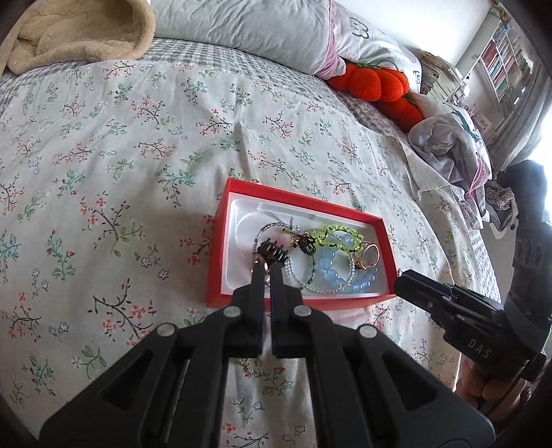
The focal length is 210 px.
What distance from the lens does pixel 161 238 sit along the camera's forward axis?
173mm

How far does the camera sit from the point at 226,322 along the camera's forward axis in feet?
0.230

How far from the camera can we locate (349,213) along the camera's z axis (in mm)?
206

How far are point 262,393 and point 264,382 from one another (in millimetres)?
12

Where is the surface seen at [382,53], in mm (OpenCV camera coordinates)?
(460, -652, 562)

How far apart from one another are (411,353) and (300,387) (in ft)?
0.605

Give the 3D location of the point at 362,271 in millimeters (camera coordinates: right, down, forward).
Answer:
(94, 53, 188)

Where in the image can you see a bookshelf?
[500, 65]

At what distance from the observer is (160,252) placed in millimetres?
168

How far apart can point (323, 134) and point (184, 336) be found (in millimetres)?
402

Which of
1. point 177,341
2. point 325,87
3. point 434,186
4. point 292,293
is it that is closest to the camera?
point 177,341

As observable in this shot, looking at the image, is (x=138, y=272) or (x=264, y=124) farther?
(x=264, y=124)

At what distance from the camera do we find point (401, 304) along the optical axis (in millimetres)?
236

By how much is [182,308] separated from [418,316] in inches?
12.65

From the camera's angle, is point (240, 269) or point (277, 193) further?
point (277, 193)

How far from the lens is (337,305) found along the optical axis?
16.8cm

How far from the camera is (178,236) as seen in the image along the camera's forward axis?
0.598 feet

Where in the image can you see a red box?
(216, 248)

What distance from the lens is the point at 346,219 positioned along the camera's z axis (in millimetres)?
212
